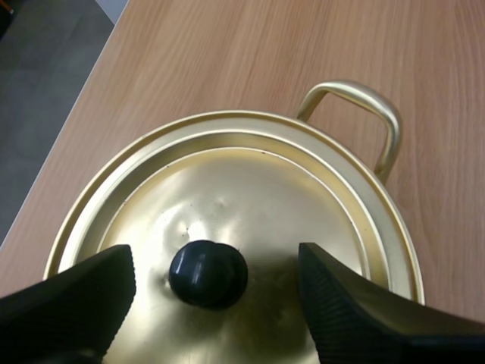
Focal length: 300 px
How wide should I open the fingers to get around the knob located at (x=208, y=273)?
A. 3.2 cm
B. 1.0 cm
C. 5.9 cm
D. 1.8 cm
A.
